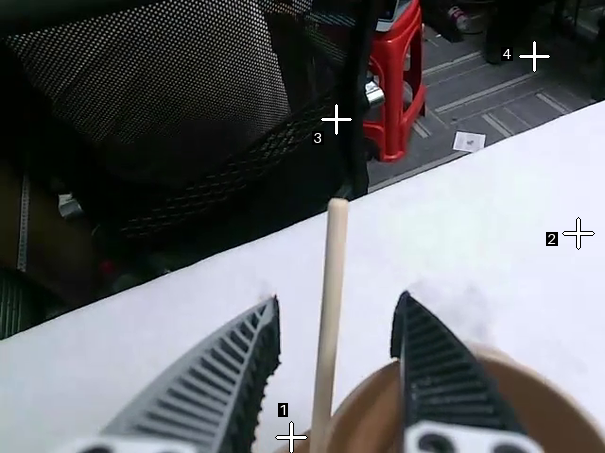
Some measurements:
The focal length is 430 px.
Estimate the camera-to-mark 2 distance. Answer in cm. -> 33.8 centimetres
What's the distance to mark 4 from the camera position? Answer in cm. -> 160.9 centimetres
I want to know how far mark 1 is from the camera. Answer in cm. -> 27.8 centimetres
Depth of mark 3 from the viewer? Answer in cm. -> 61.5 centimetres
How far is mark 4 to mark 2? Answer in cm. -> 156.8 centimetres
